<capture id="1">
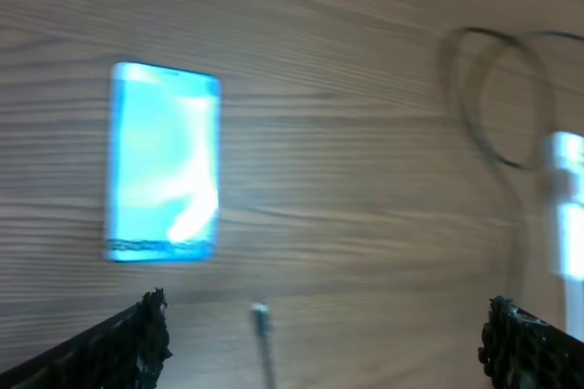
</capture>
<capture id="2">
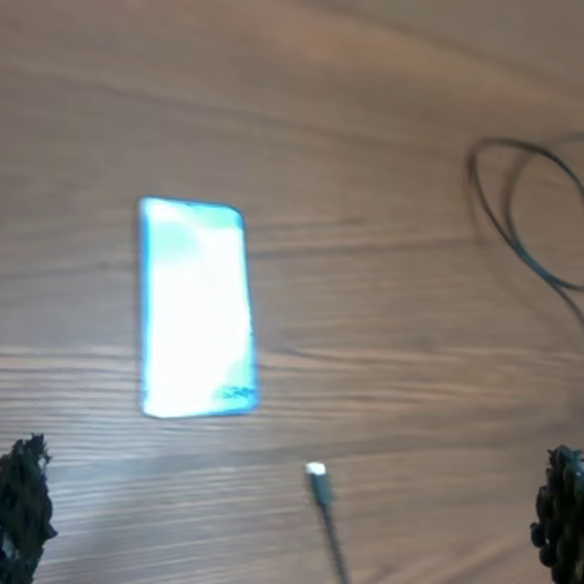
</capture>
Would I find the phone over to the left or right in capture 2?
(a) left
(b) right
a
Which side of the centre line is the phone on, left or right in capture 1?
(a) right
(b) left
b
